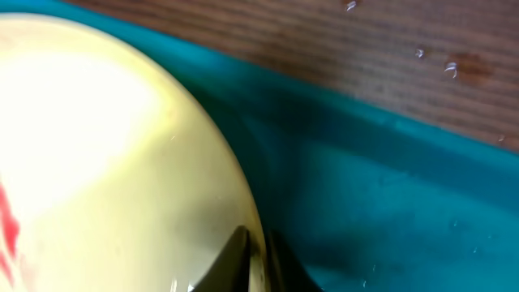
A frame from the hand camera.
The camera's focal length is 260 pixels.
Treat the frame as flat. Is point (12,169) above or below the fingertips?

Above.

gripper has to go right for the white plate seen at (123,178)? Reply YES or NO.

NO.

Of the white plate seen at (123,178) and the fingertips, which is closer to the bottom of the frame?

The fingertips.

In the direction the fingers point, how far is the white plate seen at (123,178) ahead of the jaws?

0.015 m.

